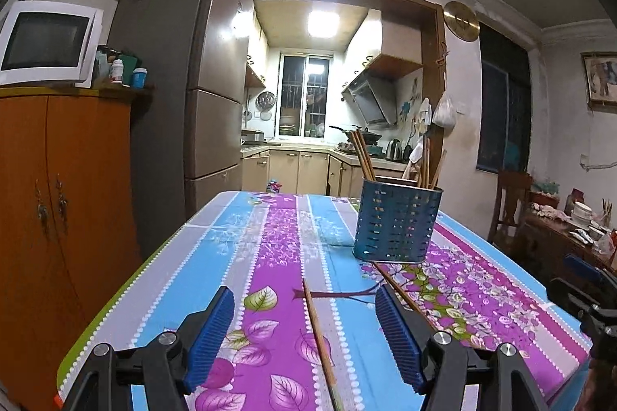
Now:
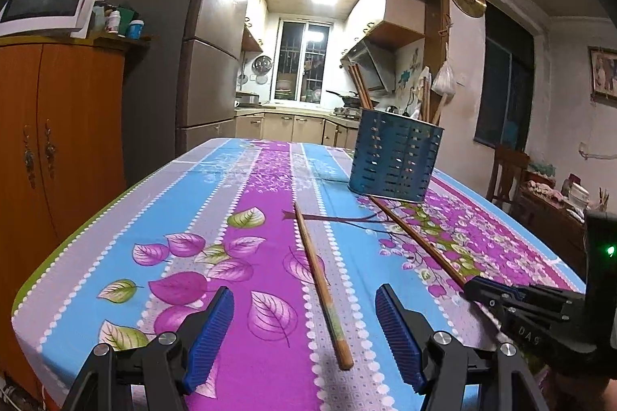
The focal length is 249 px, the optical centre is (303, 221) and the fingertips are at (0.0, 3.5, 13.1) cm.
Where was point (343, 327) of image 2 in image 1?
[344, 403]
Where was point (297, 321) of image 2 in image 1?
[308, 399]
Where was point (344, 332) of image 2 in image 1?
[344, 407]
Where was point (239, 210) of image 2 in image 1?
[254, 290]
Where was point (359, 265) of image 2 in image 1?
[360, 344]
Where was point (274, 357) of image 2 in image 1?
out of view
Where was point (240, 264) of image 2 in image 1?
[259, 350]
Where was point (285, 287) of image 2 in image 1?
[297, 369]
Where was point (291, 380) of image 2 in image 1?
out of view
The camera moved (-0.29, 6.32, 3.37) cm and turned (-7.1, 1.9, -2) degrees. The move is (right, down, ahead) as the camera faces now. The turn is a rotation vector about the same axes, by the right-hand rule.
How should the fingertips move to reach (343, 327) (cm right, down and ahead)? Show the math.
In image 1: (344, 403)
Lens distortion: too large to triangulate
Depth ≈ 15.8 cm
Right of the camera ≈ 2.8 cm
Down from the camera ≈ 7.2 cm
From the fingertips = (right, down, depth) − fingertips = (2.8, 7.2, 15.8) − (0.0, 3.5, 13.1) = (2.8, 3.7, 2.7) cm
Would closing now pinch that exact spot? no
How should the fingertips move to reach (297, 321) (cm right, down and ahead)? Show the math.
In image 1: (308, 399)
Lens distortion: too large to triangulate
Depth ≈ 15.9 cm
Right of the camera ≈ -0.4 cm
Down from the camera ≈ 6.7 cm
From the fingertips = (right, down, depth) − fingertips = (-0.4, 6.7, 15.9) − (0.0, 3.5, 13.1) = (-0.4, 3.2, 2.8) cm
Would closing now pinch that exact spot? no
